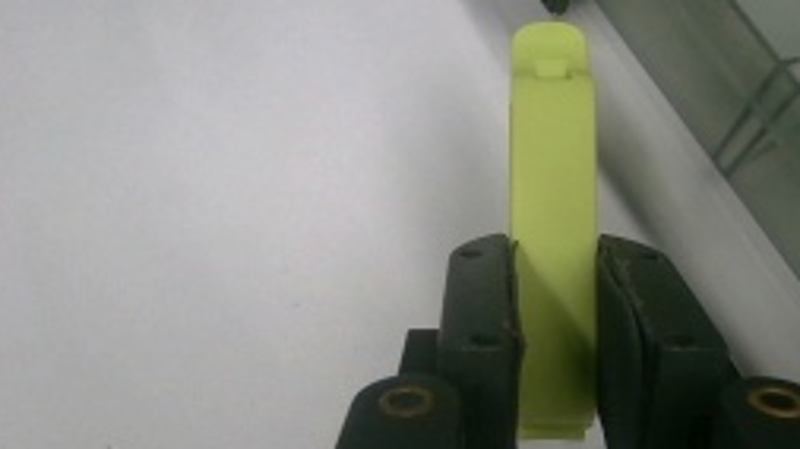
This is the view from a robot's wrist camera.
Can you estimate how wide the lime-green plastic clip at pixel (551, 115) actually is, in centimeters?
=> 1.3 cm
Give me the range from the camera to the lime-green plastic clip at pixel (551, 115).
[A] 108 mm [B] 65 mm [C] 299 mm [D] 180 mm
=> [A]
